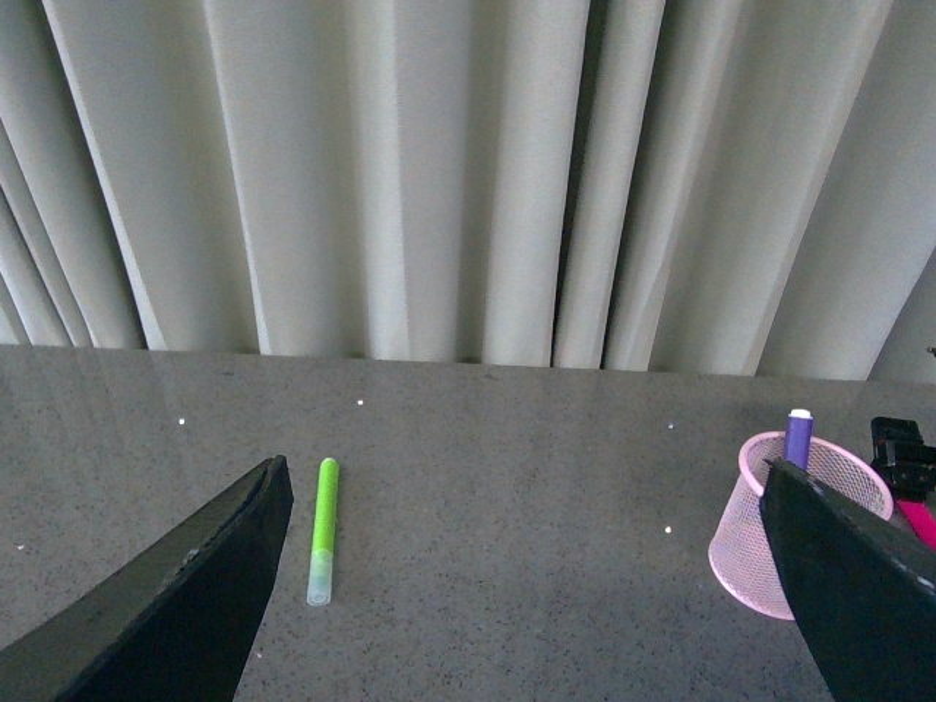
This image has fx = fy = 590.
**How much does the wrist need to advance for the fingertips to be even with the purple pen seen at <797, 438>, in inches? No need to be exact. Digits only.**
9

**Is the purple pen seen at <797, 438> left or right of the robot hand?**
right

